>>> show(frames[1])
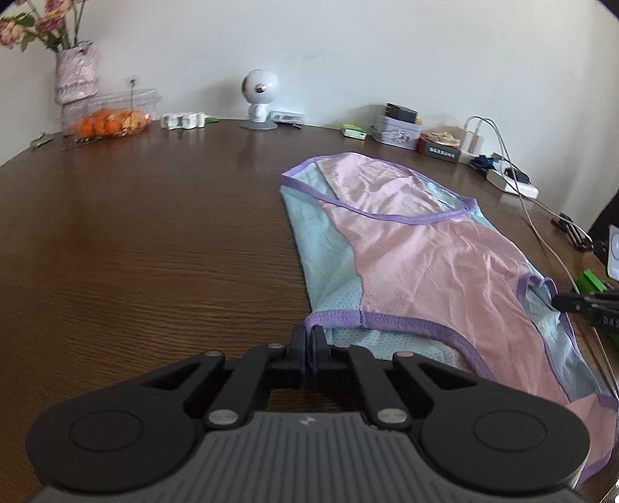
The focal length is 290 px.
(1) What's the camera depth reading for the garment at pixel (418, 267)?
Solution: Approximately 23.1 cm.
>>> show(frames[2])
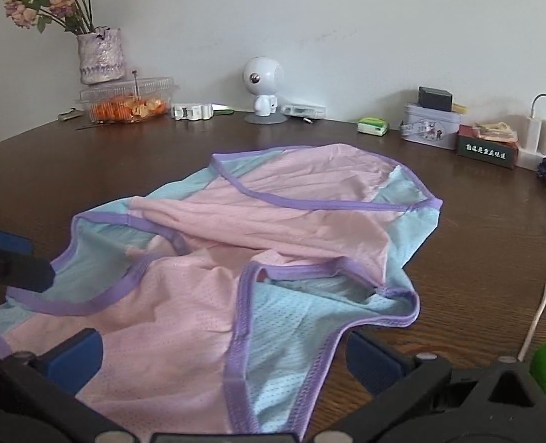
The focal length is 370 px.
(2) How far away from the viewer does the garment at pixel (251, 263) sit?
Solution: Approximately 26.5 cm.
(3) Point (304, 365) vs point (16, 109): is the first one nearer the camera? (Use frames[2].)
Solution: Yes.
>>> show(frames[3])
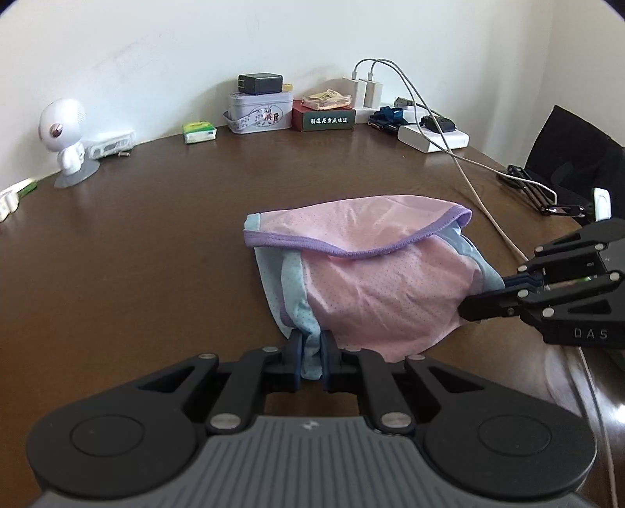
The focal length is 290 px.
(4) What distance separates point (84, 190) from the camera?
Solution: Approximately 29.6 cm.
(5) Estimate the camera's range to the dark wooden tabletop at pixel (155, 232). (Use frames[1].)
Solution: Approximately 23.7 cm.
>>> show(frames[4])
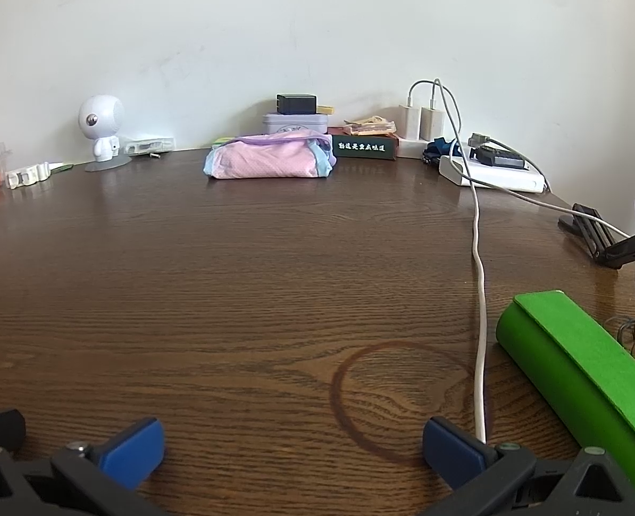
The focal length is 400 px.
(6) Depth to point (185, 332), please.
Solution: Approximately 20.1 cm.
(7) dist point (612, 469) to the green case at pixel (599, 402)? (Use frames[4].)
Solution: Approximately 8.5 cm.
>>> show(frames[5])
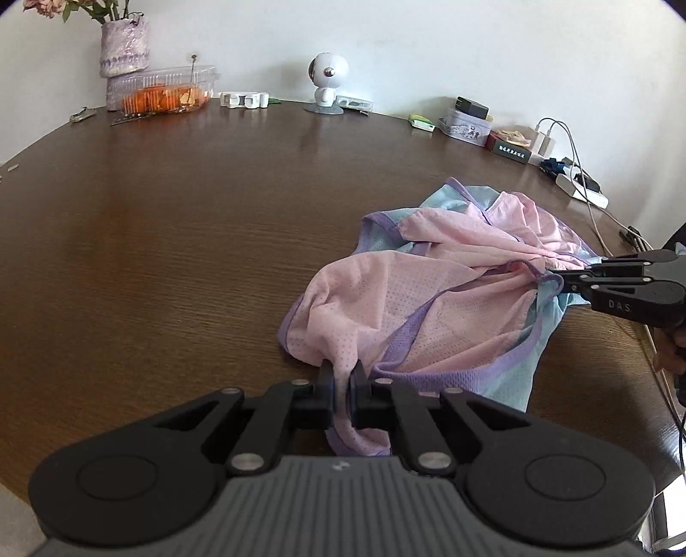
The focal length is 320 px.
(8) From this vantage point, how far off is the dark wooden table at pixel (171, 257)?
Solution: Approximately 21.8 cm.
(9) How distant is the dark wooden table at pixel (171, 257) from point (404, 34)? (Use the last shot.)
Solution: Approximately 66.9 cm.
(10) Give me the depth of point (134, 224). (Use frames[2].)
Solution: Approximately 32.8 cm.
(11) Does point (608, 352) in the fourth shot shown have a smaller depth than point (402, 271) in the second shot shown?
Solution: Yes.
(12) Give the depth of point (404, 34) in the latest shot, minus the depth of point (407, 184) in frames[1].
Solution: 13.0 cm.
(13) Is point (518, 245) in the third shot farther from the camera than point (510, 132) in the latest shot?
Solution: No.
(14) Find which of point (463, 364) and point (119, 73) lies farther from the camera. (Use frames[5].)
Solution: Point (119, 73).
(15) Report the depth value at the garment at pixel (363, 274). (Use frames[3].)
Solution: Approximately 15.6 cm.
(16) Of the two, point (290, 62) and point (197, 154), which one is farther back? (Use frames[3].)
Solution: Point (290, 62).
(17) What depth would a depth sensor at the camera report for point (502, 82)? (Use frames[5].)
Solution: Approximately 57.4 cm.
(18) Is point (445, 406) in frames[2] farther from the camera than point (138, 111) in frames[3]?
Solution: No.
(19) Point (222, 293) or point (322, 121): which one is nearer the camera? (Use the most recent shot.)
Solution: Point (222, 293).
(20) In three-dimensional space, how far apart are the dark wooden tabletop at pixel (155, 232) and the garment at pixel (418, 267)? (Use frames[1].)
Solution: Approximately 23.3 cm.
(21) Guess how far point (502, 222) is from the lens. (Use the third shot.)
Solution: Approximately 29.6 cm.
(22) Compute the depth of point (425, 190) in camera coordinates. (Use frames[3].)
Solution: Approximately 32.5 cm.
